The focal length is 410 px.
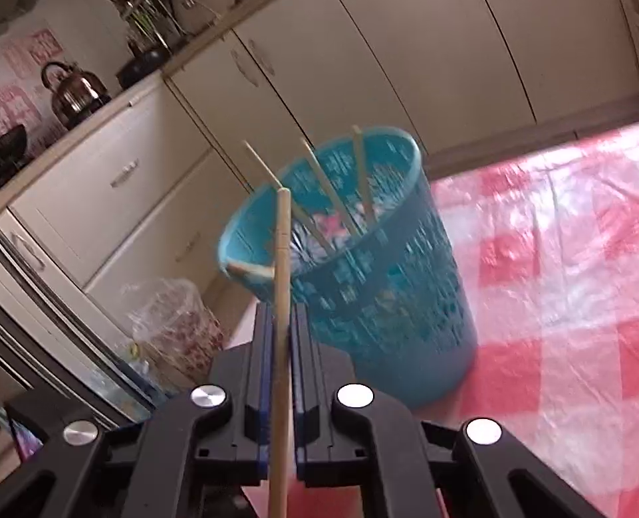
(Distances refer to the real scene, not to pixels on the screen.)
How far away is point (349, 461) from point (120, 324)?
1222mm

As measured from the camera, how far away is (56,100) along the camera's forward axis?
127.6 centimetres

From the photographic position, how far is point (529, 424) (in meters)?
0.213

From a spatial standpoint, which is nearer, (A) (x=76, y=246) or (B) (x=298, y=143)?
(A) (x=76, y=246)

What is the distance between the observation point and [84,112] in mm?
1300

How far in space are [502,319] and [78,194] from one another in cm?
118.5

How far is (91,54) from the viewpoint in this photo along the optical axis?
1.615 metres

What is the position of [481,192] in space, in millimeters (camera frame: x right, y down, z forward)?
(170, -65, 401)

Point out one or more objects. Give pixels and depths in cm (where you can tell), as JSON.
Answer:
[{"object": "wooden chopstick", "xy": [278, 402]}, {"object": "basket", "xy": [368, 277], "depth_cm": 19.0}]

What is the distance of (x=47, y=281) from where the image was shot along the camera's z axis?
95.7cm

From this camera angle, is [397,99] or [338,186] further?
[397,99]

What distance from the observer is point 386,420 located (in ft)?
0.252

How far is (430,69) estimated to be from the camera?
3.424 feet

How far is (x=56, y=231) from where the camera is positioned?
1000mm

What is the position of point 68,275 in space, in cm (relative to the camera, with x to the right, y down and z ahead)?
(-71.4, 6.4, 101.3)

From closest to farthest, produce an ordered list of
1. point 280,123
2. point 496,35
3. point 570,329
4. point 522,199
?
1. point 570,329
2. point 522,199
3. point 496,35
4. point 280,123

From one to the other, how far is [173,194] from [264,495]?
1.251 m

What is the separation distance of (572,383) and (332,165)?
0.727 feet
